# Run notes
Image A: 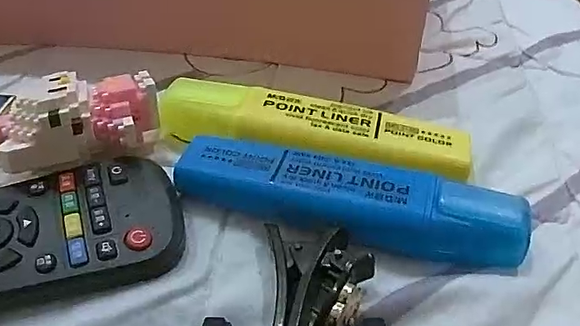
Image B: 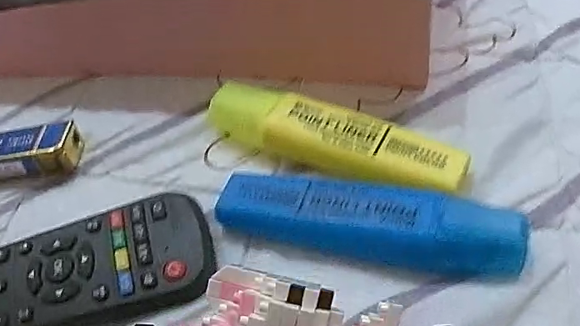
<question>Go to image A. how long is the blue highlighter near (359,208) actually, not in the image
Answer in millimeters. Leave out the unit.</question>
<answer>102</answer>
